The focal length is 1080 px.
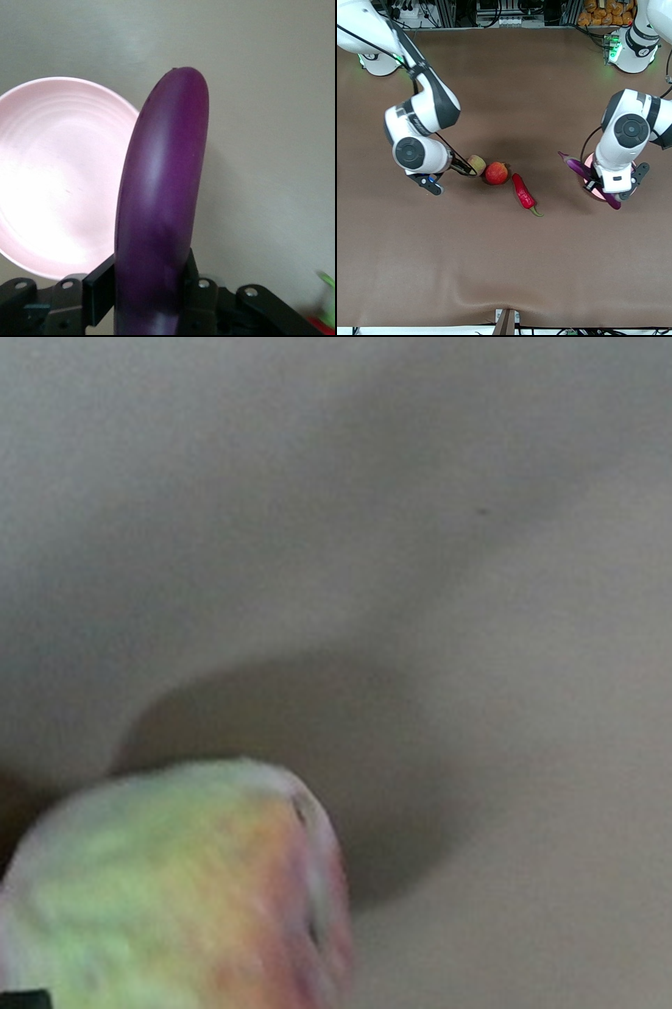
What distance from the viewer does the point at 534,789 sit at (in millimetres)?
259

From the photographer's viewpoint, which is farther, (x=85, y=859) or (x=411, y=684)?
(x=411, y=684)

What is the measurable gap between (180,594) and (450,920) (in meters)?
0.110

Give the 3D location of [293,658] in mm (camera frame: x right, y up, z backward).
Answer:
(-9, 3, -241)

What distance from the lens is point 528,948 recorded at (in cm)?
28.2

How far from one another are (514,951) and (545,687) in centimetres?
7.8

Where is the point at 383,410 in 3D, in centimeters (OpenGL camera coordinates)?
(1.0, 5.3, -21.5)

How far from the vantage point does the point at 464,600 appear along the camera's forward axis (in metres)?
0.235

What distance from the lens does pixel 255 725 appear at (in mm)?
248

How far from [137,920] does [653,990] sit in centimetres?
15.4

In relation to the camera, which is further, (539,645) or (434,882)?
(434,882)

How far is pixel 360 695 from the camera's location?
0.245 meters

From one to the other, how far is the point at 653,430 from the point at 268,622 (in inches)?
3.61

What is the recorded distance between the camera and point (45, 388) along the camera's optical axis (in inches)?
8.35

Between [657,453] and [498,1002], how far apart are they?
0.501ft

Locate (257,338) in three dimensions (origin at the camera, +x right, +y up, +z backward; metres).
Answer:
(-0.015, 0.065, -0.208)

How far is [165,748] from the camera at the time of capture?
9.84 inches

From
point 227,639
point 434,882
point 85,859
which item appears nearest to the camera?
point 85,859

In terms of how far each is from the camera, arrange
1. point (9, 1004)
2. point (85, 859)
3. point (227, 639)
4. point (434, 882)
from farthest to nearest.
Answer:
point (434, 882) → point (227, 639) → point (85, 859) → point (9, 1004)

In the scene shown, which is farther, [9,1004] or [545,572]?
[545,572]

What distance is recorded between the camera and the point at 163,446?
21.8 centimetres

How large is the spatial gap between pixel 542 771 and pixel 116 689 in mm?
100

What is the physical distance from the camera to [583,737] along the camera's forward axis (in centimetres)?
25.2
